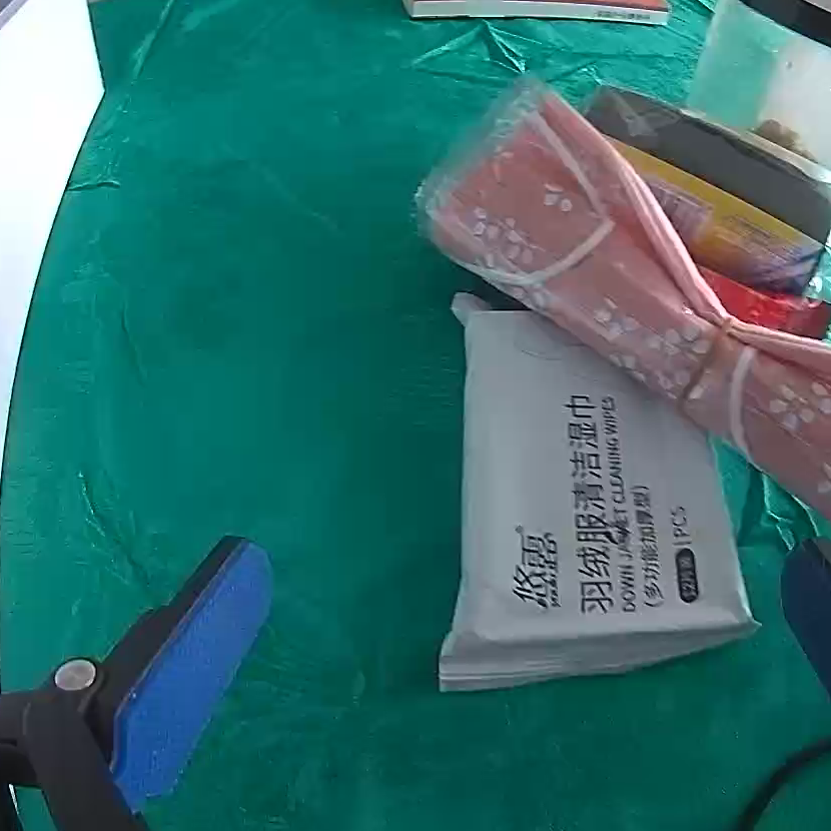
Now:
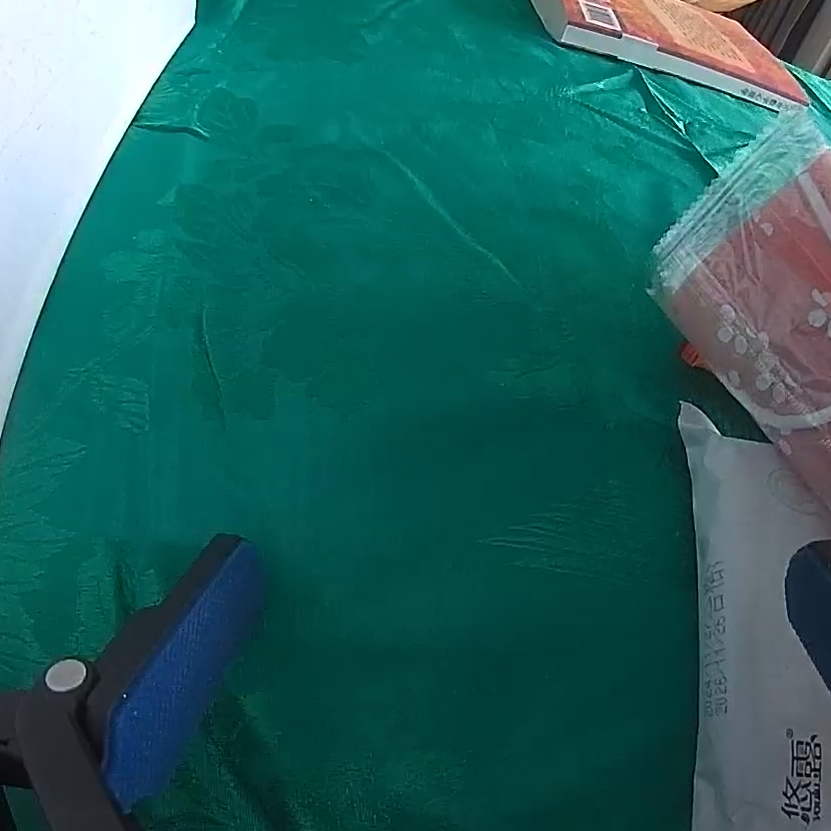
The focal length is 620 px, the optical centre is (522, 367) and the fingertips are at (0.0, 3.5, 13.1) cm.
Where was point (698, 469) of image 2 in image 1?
[466, 338]
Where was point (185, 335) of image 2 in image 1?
[114, 326]
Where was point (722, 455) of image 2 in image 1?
[475, 326]
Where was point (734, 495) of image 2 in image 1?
[479, 354]
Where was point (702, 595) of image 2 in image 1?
[465, 431]
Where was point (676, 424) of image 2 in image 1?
[453, 309]
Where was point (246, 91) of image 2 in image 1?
[145, 139]
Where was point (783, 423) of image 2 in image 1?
[534, 278]
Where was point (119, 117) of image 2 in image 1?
[55, 188]
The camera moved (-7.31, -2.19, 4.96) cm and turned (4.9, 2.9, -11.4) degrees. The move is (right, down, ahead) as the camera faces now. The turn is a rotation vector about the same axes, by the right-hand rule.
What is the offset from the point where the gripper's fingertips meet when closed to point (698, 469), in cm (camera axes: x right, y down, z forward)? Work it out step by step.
Match in image 1: (466, 338)
Lens distortion: small
With the camera's turn undone = (466, 338) rotated by (-4.9, -2.9, 11.4) degrees = (436, 377)
Shift in x = 436 - 698 = -262 px
Pixels from centre = 436 - 522 = -86 px
Depth = (focal length × move right - pixels from centre × move ahead) / shift = (620 × (-7.31) - (-86) × 4.96) / (-262) = (-4532.2 - (-426.56)) / (-262) = -4105.64 / (-262) = 15.7 cm
Right of the camera ≈ 4.6 cm
Down from the camera ≈ 2.6 cm
Offset = (right, down, depth) - fingertips = (4.6, 2.6, 15.7) - (0.0, 3.5, 13.1) = (4.6, -0.9, 2.6) cm
If I closed now, would that point be between the fingertips? no
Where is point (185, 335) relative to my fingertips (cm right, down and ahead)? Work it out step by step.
Match in image 1: (114, 326)
Lens distortion: too large to triangulate
Depth by eye ≈ 14.0 cm
Right of the camera ≈ -8.5 cm
Down from the camera ≈ -0.8 cm
Offset = (right, down, depth) - fingertips = (-8.5, -0.8, 14.0) - (0.0, 3.5, 13.1) = (-8.5, -4.3, 0.9) cm
If I closed now, would that point be between the fingertips? no
